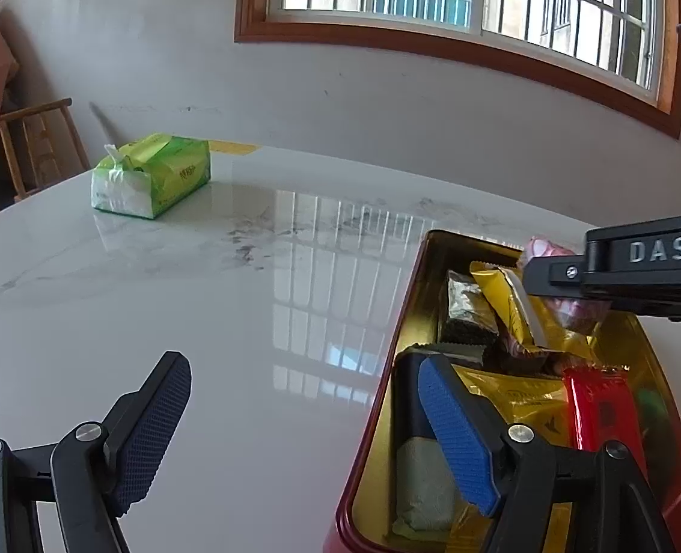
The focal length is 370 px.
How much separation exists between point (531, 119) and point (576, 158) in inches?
7.57

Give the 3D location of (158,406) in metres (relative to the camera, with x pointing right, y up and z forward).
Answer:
(-0.046, -0.034, 0.082)

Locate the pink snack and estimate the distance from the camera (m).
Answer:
(545,247), 0.165 m

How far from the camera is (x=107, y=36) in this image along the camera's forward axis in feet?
3.440

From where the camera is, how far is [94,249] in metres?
0.287

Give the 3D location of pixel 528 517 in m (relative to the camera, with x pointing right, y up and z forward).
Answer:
(0.035, -0.044, 0.050)

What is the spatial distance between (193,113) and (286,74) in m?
0.388

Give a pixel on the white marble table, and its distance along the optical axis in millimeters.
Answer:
(120, 307), 232 millimeters

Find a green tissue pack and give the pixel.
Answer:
(148, 175)

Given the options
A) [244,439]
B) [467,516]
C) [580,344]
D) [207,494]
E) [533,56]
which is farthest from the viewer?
[533,56]

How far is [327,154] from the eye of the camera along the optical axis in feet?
3.722

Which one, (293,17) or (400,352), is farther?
(293,17)

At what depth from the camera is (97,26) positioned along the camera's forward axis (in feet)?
3.366

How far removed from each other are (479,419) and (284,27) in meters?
1.198

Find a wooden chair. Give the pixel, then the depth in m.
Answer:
(40, 143), 1.093 m

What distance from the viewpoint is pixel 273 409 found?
0.186 meters

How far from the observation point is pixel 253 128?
1.145m

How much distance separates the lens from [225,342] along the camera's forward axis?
0.730 feet

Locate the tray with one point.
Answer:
[364,476]

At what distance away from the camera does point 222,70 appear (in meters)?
1.060

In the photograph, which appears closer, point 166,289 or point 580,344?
point 580,344

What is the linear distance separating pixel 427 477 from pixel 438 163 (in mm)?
1049
